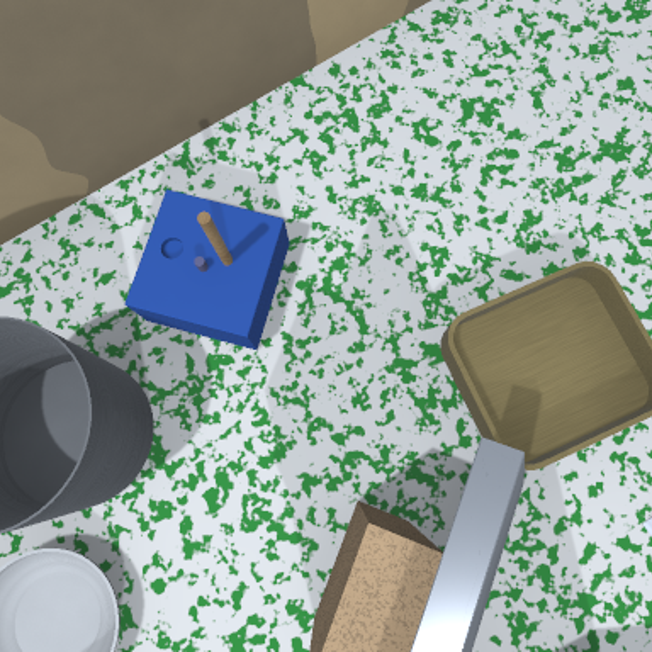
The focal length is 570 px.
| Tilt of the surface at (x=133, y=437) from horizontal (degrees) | 88° |
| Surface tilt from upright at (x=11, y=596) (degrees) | 56° |
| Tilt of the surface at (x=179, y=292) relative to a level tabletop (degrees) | 0° |
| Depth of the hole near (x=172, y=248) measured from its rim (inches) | 0.2 inches |
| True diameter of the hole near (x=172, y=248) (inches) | 0.5 inches |
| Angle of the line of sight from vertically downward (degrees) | 13° |
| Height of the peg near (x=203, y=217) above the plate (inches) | 2.4 inches |
